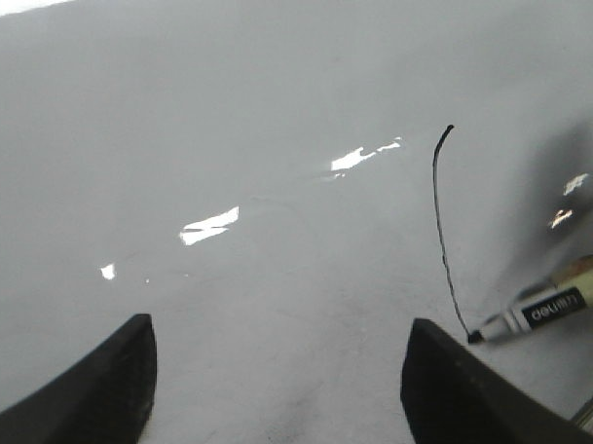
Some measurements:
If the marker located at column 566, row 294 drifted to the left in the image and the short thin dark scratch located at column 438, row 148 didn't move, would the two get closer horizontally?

Yes.

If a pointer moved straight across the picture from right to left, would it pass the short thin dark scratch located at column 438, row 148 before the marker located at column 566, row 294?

No.

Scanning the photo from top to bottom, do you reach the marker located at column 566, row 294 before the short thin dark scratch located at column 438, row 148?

No.

